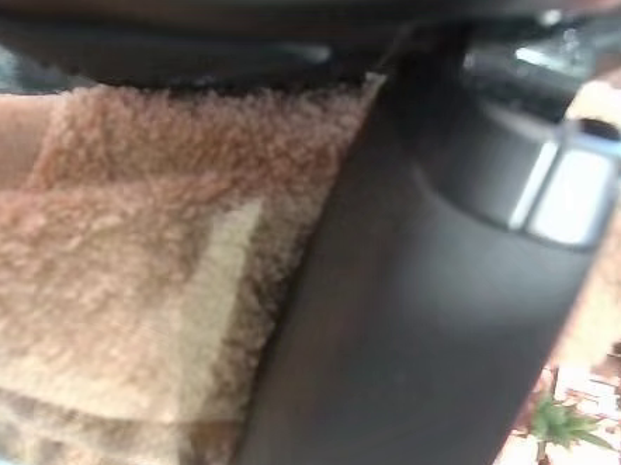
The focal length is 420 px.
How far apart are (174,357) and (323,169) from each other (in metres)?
0.045

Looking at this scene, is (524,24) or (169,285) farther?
(169,285)

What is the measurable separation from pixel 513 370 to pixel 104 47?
76mm

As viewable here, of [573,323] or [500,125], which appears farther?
[573,323]

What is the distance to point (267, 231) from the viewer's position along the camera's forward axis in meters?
0.075

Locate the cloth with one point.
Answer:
[21, 254]

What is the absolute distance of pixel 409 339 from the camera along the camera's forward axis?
6.4cm

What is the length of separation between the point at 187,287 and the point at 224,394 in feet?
0.076

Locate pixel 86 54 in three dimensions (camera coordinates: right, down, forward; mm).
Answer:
(-32, -25, 58)

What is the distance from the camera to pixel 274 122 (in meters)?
0.073

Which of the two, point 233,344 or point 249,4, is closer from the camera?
point 249,4

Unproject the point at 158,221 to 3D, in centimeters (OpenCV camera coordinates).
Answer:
(-2.6, -0.2, 7.1)

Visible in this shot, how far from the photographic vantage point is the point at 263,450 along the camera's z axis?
78mm

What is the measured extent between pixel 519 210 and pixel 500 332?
1.9 centimetres

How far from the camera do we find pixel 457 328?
6.3cm

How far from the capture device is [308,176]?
7.4 centimetres

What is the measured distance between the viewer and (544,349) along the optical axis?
6.7 centimetres

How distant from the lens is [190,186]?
0.072m
